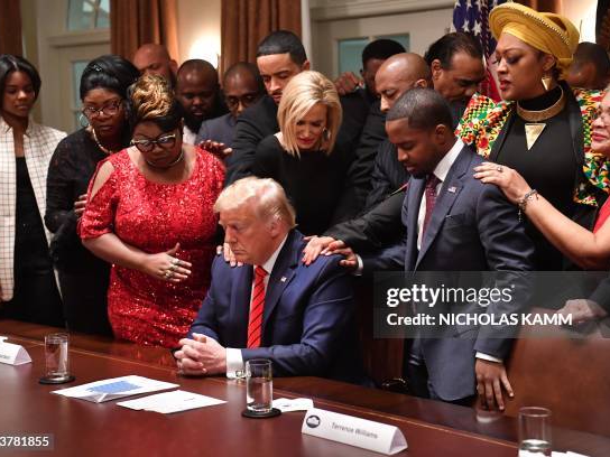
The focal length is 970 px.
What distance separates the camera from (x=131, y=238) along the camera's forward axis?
329 centimetres

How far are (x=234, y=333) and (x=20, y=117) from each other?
170 centimetres

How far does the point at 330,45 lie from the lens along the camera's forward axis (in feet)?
20.0

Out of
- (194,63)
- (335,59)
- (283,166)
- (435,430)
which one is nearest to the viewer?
(435,430)

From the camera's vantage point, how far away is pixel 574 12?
4932 millimetres

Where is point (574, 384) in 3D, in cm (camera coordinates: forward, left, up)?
(233, -65, -37)

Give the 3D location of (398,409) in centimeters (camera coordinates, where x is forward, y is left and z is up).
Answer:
(224, -22, -42)

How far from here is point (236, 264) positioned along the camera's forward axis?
9.60 ft

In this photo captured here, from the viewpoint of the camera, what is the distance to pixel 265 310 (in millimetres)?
2829

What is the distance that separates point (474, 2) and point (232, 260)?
2.13m

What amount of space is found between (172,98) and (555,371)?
1580 millimetres

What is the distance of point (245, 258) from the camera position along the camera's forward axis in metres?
2.84

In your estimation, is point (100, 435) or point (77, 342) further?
point (77, 342)

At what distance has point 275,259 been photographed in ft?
9.37

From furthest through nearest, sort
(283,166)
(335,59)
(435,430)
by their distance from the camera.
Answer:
(335,59) > (283,166) > (435,430)

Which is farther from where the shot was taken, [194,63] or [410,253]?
[194,63]

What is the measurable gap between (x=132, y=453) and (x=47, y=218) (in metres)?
1.98

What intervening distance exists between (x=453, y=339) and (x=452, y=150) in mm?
533

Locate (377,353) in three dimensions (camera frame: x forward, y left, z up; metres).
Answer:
(3.14, -0.23, -0.40)

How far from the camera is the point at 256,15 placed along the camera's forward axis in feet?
19.5

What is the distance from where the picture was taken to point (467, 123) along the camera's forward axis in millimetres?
2930

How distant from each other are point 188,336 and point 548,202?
1105 mm
